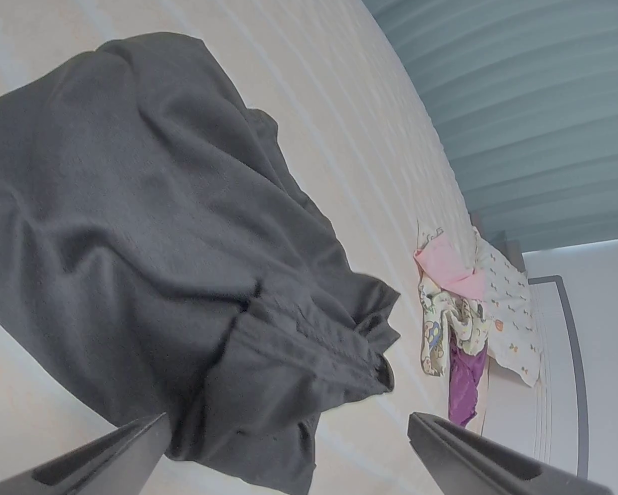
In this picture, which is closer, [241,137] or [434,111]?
[241,137]

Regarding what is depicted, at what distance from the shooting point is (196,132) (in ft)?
0.439

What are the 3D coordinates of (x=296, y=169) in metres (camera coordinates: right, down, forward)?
(-0.011, -0.073, 0.244)

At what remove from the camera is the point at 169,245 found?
0.115 metres

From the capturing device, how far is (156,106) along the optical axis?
4.68 inches

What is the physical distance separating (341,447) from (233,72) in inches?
14.36

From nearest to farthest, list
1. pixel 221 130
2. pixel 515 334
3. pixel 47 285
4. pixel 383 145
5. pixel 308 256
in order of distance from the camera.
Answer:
pixel 47 285, pixel 221 130, pixel 308 256, pixel 383 145, pixel 515 334

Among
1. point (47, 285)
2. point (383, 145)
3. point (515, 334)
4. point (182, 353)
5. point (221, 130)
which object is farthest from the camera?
point (515, 334)

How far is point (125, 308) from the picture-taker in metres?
0.099

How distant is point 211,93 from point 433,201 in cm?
63.3

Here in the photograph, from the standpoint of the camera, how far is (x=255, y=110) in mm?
198

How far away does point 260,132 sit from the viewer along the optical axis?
0.190 metres

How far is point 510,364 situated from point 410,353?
0.804m

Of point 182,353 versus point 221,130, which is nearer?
point 182,353

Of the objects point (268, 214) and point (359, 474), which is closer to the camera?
point (268, 214)

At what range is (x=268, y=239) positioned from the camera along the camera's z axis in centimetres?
16.4

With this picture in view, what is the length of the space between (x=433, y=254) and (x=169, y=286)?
441mm

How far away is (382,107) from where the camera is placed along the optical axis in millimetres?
518

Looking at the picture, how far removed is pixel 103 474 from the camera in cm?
3.7

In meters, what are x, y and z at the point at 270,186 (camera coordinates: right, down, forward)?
(-0.024, -0.040, 0.166)

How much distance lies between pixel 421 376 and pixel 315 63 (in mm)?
505

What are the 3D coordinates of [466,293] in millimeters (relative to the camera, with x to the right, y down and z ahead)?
(279, 73, 420)

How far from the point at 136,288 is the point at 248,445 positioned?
11.2 centimetres
